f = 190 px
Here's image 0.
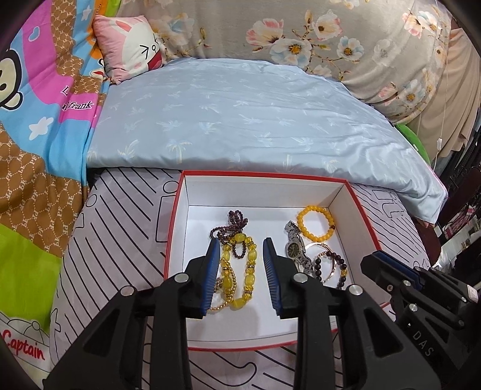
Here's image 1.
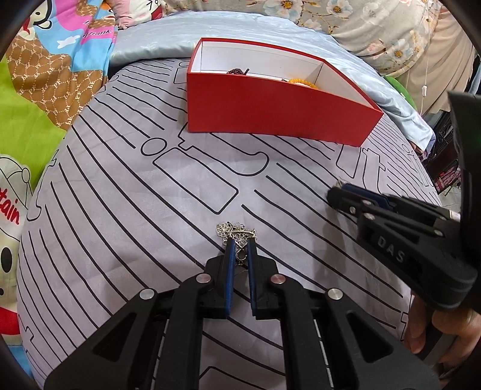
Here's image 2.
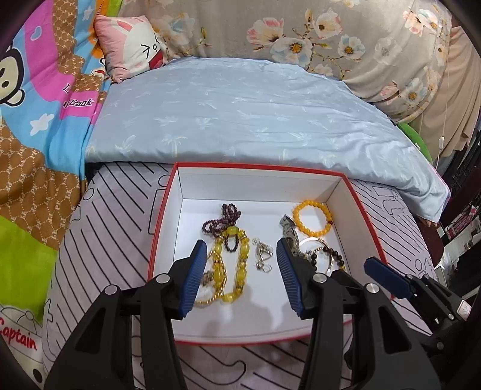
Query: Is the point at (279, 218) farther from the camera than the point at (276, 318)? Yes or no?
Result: Yes.
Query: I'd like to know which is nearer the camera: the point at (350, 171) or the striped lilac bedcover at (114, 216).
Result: The striped lilac bedcover at (114, 216).
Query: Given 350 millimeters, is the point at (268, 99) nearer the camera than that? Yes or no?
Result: No.
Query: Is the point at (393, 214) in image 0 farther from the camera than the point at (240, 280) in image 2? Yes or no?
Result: Yes.
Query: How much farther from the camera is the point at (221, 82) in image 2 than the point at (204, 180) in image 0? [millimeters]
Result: 289 millimeters.
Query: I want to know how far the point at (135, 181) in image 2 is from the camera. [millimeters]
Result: 257 millimeters.
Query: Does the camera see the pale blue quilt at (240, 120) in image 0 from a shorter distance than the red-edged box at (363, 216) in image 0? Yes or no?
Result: No.
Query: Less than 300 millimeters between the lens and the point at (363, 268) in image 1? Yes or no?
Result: Yes.
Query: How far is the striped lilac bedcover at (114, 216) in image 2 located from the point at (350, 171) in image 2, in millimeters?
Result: 402 millimeters.
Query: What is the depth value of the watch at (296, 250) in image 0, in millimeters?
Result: 216 millimeters.
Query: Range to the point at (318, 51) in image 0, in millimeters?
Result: 707 millimeters.
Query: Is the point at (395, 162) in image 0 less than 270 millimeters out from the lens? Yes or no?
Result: No.
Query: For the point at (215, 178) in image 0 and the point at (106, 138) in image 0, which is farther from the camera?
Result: The point at (106, 138) in image 0.
